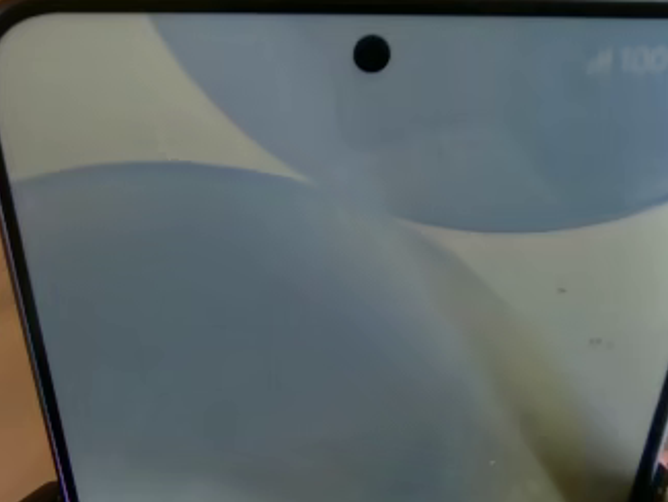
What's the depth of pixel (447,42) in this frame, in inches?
Its depth is about 2.4 in.
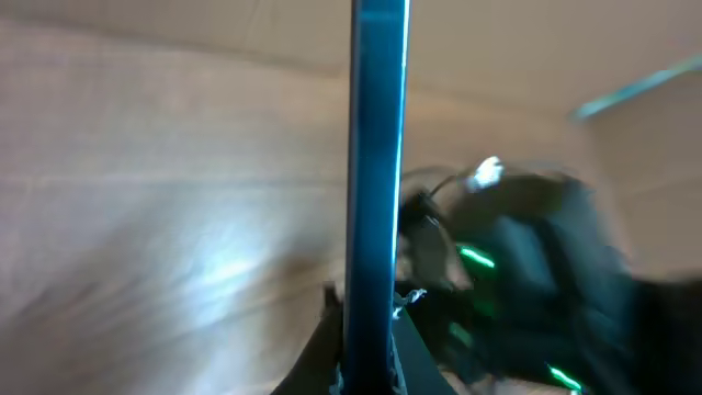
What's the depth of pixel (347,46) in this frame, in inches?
Its depth is about 18.4 in.
